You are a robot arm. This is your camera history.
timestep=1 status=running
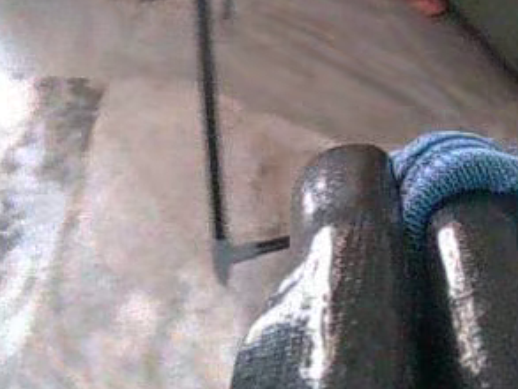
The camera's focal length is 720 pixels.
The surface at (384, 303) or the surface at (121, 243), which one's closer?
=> The surface at (384, 303).
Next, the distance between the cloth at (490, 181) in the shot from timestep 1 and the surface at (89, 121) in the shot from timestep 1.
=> 1.051 m.
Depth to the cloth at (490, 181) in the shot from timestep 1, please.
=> 0.082 m.
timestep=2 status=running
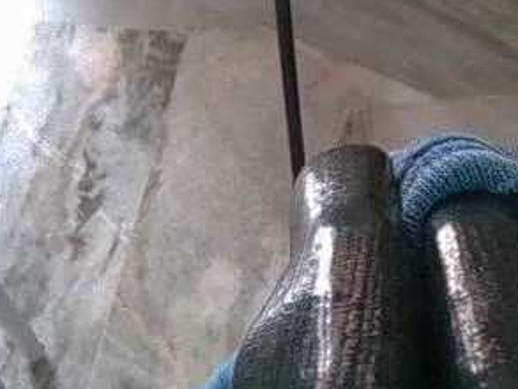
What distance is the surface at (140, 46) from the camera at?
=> 1.084 m.
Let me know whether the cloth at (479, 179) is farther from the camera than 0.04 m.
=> Yes.
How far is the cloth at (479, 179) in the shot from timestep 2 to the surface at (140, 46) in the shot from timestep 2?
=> 1.045 m.
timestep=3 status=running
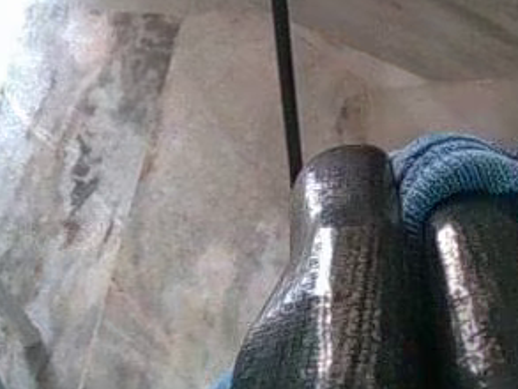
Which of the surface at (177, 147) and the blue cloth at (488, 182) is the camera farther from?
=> The surface at (177, 147).
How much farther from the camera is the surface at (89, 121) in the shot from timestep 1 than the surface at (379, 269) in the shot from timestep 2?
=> 1.023 m.
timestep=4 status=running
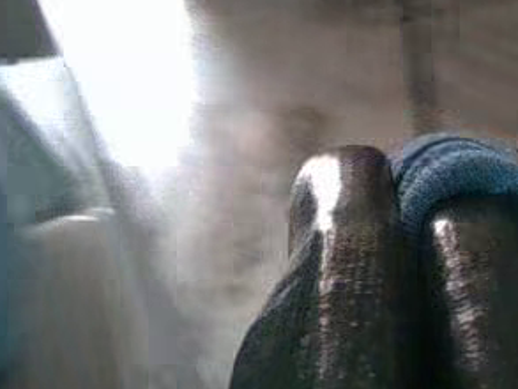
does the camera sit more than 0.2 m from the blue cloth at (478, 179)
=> No.
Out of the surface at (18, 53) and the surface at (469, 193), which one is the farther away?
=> The surface at (18, 53).
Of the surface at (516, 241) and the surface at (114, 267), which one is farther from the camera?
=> The surface at (114, 267).
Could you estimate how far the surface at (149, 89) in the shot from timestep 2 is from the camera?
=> 1.038 m.
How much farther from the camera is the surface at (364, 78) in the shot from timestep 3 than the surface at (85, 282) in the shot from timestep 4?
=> 0.504 m.
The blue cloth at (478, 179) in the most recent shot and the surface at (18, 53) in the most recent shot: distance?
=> 0.392 m.
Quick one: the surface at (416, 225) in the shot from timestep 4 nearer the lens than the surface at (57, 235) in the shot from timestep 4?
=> Yes.
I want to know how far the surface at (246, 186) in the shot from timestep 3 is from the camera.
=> 0.921 m.
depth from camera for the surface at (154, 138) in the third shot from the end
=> 0.985 m.
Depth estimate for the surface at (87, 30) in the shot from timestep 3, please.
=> 1.072 m.
